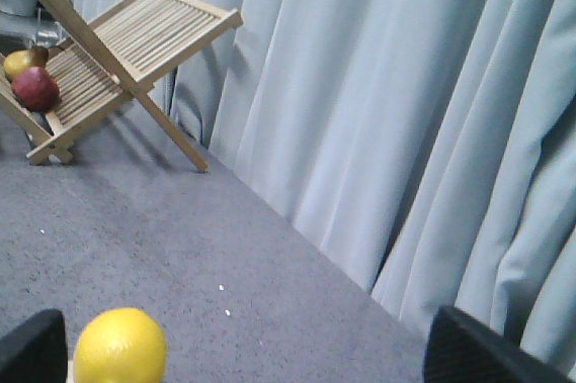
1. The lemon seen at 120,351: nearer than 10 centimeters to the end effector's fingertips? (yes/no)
No
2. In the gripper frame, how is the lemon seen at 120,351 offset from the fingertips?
Left: 8.5 centimeters, then down: 12.9 centimeters, then forward: 17.2 centimeters
